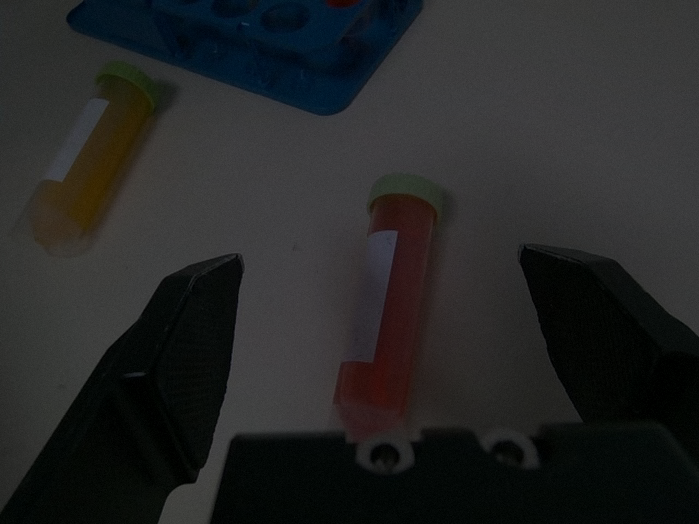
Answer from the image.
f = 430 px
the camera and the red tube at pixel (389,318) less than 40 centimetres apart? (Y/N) Y
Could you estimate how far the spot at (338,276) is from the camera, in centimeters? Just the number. 20.3
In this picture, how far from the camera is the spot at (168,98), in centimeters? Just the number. 27.3
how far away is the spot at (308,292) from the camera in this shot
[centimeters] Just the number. 20.1
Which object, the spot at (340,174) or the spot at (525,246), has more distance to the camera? spot at (340,174)
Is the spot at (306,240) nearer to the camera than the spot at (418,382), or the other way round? spot at (418,382)
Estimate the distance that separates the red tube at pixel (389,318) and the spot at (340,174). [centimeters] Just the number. 9.5
